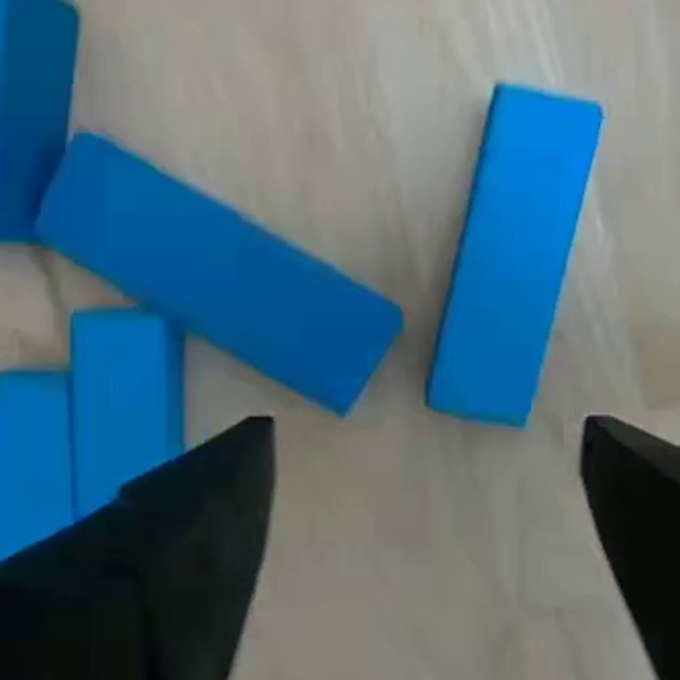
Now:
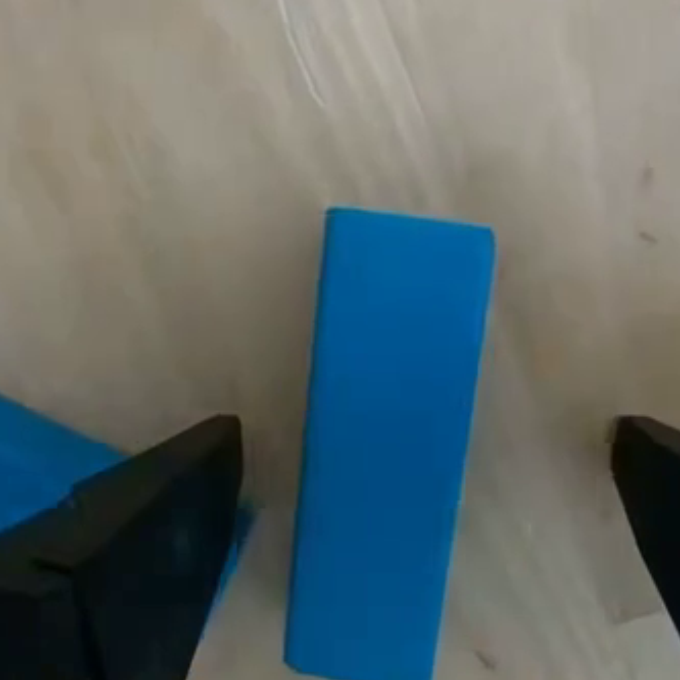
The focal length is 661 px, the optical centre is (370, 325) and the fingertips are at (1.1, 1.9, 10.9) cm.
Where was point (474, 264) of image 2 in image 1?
[586, 131]
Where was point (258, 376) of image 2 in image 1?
[427, 233]
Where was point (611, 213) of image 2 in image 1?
[675, 115]
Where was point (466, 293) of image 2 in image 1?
[578, 153]
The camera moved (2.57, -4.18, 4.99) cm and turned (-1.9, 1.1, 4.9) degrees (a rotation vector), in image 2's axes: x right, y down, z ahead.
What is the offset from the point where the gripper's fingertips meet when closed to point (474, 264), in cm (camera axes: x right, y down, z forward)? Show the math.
Same point in image 1: (586, 131)
Lens distortion: small
With the camera's turn undone = (586, 131) rotated by (1.9, -1.1, -4.9) degrees = (556, 91)
Parallax in y = 91 - 264 = -173 px
Pixels from centre = 91 - 325 = -234 px
Depth = (focal length * move down - pixels from centre * move ahead) / parallax = (661 * (-4.18) - (-234) * 4.99) / (-173) = (-2762.98 - (-1167.66)) / (-173) = -1595.32 / (-173) = 9.2 cm
Right of the camera = (x - centre x) * depth / focal length = (474 - 370) * 9.2 / 661 = 1.4 cm
Down from the camera = (y - centre y) * depth / focal length = (264 - 325) * 9.2 / 661 = -0.8 cm
From the fingertips = (right, down, depth) - fingertips = (1.4, -0.8, 9.2) - (1.1, 1.9, 10.9) = (0.3, -2.7, -1.7) cm
Would closing now pinch that exact spot? no
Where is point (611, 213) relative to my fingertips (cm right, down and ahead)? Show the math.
Same point in image 1: (675, 115)
Lens distortion: small
With the camera's turn undone = (675, 115) rotated by (1.9, -1.1, -4.9) degrees = (643, 68)
Parallax in y = 68 - 213 = -145 px
Pixels from centre = 68 - 325 = -257 px
Depth = (focal length * move down - pixels from centre * move ahead) / parallax = (661 * (-4.18) - (-257) * 4.99) / (-145) = (-2762.98 - (-1282.43)) / (-145) = -1480.55 / (-145) = 10.2 cm
Right of the camera = (x - centre x) * depth / focal length = (611 - 370) * 10.2 / 661 = 3.7 cm
Down from the camera = (y - centre y) * depth / focal length = (213 - 325) * 10.2 / 661 = -1.7 cm
From the fingertips = (right, down, depth) - fingertips = (3.7, -1.7, 10.2) - (1.1, 1.9, 10.9) = (2.6, -3.6, -0.7) cm
Would closing now pinch that exact spot? no
